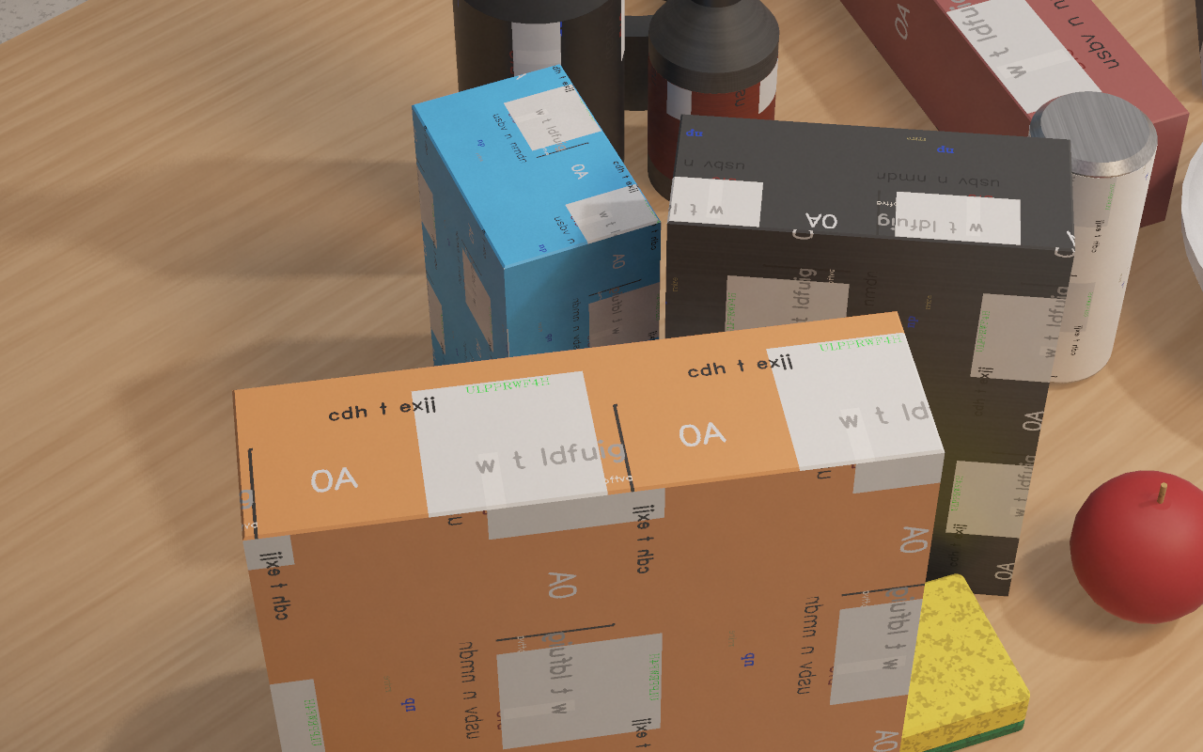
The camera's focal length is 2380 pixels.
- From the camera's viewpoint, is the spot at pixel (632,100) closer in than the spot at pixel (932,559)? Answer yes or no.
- no
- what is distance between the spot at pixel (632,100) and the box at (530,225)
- 0.296 m
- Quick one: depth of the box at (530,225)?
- 0.920 m
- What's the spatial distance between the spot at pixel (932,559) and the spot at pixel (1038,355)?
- 0.129 m
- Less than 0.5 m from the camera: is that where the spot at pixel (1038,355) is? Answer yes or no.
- no
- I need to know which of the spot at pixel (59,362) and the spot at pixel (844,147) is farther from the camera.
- the spot at pixel (59,362)
